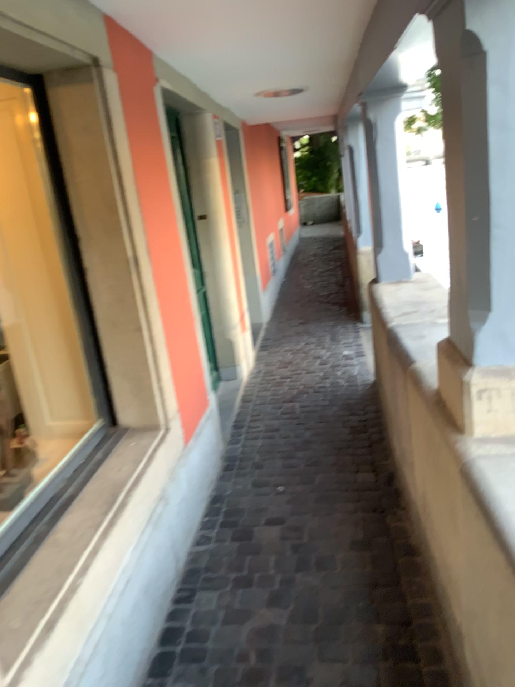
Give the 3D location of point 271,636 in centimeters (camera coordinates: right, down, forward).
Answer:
(4, 97, 187)

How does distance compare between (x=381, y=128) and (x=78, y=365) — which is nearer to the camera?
(x=78, y=365)

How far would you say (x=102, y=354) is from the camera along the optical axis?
2.25 m

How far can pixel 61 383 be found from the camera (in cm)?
242

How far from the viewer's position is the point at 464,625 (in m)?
1.48

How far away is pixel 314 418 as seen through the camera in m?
3.54

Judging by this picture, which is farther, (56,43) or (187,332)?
(187,332)

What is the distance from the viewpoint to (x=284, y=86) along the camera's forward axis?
384 cm

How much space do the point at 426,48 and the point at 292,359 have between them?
9.83 feet

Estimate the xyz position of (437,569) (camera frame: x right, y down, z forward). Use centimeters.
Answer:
(57, 72, 180)

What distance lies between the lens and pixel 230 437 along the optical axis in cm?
341

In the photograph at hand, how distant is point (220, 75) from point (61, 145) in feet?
5.21

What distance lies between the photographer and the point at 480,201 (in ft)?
4.52

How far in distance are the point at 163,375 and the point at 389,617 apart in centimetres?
121

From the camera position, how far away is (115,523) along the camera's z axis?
1780mm

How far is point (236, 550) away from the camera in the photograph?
2338 millimetres

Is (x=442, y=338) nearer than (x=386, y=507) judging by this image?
Yes

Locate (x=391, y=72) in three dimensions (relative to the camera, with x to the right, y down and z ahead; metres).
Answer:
(0.63, -1.27, 2.67)

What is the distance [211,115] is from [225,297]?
4.52ft

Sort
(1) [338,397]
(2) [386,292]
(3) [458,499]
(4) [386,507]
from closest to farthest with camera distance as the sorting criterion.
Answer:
(3) [458,499] → (4) [386,507] → (2) [386,292] → (1) [338,397]

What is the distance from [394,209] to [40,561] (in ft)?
9.20

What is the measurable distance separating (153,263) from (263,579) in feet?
4.32

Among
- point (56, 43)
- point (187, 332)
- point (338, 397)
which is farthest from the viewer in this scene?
point (338, 397)
